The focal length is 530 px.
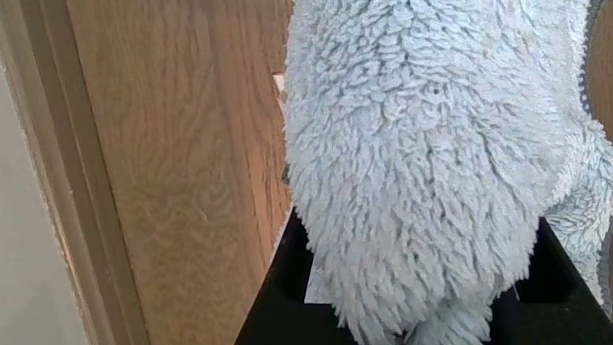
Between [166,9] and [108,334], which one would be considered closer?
[166,9]

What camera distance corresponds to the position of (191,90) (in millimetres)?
486

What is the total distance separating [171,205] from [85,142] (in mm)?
99

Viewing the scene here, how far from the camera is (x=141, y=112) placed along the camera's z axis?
1.636ft

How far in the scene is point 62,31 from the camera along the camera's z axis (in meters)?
0.457

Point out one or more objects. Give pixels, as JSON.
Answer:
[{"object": "fluffy pale grey-blue cloth", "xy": [433, 113]}]

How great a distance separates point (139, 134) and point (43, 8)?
0.129 m

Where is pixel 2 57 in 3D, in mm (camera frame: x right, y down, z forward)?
(-220, -83, 407)

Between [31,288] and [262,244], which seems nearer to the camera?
[31,288]

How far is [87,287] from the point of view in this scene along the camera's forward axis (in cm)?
50.7

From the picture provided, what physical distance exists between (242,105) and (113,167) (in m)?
0.141

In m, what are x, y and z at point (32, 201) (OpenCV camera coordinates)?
(-0.218, 0.023, 0.447)

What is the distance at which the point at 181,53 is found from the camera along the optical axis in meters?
0.472

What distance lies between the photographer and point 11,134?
16.62 inches

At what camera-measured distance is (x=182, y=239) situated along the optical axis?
555mm

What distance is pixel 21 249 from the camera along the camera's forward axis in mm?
436

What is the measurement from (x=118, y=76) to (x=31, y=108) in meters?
0.081

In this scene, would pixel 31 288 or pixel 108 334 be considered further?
pixel 108 334
